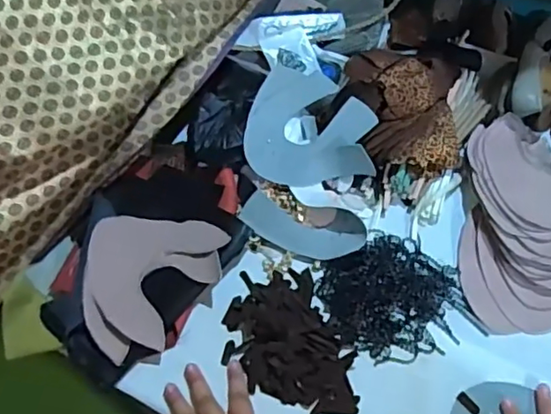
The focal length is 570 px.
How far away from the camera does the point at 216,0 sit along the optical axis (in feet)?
2.678

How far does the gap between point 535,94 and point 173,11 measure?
50.5cm

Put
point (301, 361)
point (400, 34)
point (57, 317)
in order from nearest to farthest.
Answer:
point (301, 361), point (57, 317), point (400, 34)

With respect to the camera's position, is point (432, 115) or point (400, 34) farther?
point (400, 34)

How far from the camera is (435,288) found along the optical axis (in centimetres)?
69.9

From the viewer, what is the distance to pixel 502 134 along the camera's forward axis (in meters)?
0.766

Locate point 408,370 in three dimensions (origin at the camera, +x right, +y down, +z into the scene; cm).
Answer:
(15.2, 18.4, 65.8)

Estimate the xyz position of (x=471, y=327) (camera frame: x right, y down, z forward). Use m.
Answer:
(0.232, 0.142, 0.675)

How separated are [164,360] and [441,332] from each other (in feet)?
1.068

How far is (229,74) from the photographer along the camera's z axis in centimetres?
92.3

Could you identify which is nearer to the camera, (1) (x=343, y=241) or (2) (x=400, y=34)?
(1) (x=343, y=241)

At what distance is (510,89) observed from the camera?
76.8 centimetres

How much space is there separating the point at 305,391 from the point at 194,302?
174 mm

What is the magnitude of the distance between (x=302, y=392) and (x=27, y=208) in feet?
1.322

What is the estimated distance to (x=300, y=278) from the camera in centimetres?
73.3

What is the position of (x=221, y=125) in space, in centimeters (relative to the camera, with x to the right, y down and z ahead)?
(-7.2, -11.2, 78.7)

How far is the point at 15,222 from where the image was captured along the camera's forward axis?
28.91 inches

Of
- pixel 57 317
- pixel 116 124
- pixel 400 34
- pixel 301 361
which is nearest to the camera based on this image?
pixel 301 361

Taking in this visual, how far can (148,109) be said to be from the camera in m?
0.826

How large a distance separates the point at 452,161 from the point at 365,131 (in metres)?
0.124

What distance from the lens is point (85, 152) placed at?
0.793 m

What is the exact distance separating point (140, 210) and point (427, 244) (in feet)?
1.253

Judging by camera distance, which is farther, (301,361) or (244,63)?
(244,63)
